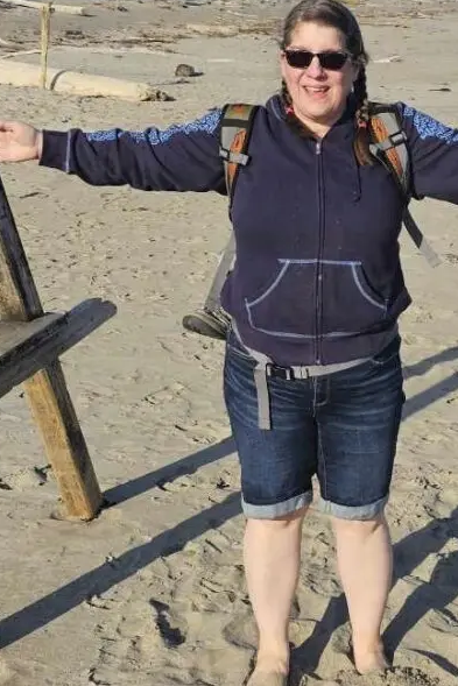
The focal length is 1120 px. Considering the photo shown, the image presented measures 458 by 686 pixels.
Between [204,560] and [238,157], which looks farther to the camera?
[204,560]

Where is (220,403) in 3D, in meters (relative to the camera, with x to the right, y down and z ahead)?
(-0.04, 0.31, 5.91)

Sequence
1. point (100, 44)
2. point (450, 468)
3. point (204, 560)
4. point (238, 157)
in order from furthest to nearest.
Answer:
point (100, 44)
point (450, 468)
point (204, 560)
point (238, 157)

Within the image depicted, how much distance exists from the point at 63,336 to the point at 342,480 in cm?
140

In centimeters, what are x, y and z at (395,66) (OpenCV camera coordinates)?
(346, -574, 2283)

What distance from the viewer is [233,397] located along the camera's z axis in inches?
126

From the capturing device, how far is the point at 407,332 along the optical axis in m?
7.04

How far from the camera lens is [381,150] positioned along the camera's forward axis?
2959 millimetres

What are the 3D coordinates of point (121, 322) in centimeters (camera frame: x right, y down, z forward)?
(-68, -14, 720)

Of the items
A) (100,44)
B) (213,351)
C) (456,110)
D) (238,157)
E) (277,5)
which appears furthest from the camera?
(277,5)

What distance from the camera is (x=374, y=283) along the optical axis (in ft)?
9.90

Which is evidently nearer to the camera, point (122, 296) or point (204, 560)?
point (204, 560)

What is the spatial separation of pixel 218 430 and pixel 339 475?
2.41m

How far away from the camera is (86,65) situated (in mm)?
20234

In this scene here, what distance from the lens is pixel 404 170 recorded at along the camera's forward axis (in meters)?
2.99

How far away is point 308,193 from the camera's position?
2.94m

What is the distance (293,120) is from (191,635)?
5.98 ft

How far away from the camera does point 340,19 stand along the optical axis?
2.87m

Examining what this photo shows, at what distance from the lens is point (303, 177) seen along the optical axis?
9.66ft

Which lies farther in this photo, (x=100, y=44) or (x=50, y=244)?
(x=100, y=44)

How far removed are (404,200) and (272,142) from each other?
0.40m

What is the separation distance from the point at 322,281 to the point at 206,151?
1.58ft

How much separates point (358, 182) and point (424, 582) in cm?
185
